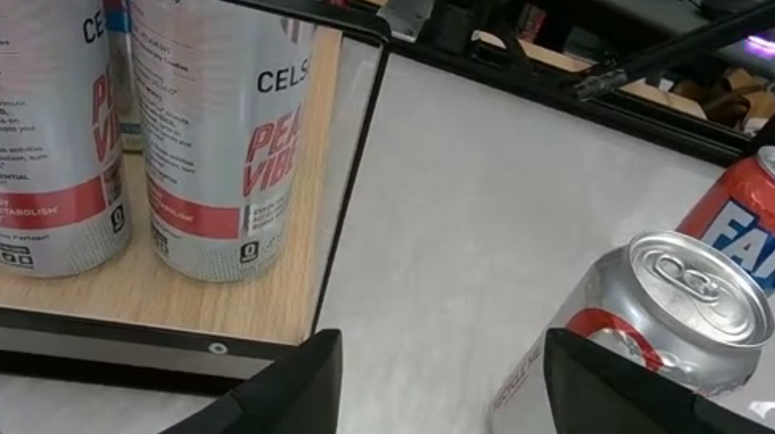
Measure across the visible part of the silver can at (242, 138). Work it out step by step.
Physical span ≈ 5.3 cm
Edges: (144, 127), (300, 146)
Span in pixels = sqrt((300 - 144)^2 + (146 - 127)^2) = 157 px
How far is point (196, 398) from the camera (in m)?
0.233
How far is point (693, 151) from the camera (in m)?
0.551
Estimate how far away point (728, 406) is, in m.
0.313
